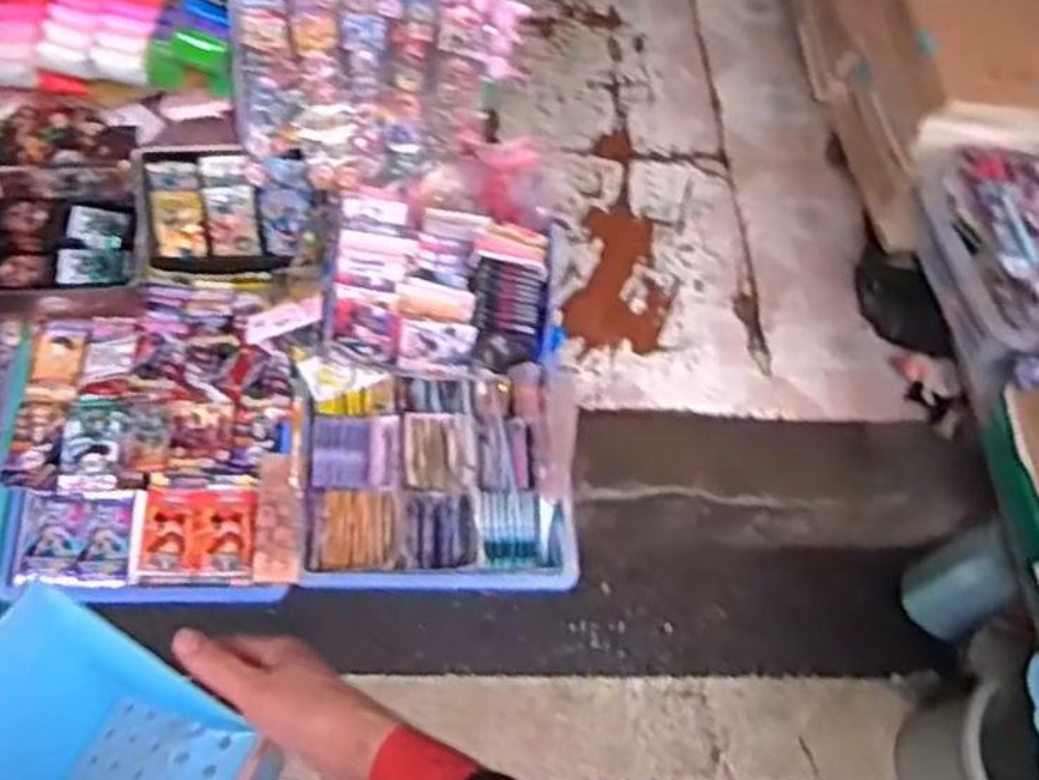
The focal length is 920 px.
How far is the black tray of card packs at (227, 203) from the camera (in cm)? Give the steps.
Opposite edges: (139, 209), (315, 209)
Real span ≈ 24.4 cm
Span in pixels = 315 - 139 = 176 px
Depth = focal length * real span / span in pixels = 920 * 24.4 / 176 = 127.5 cm
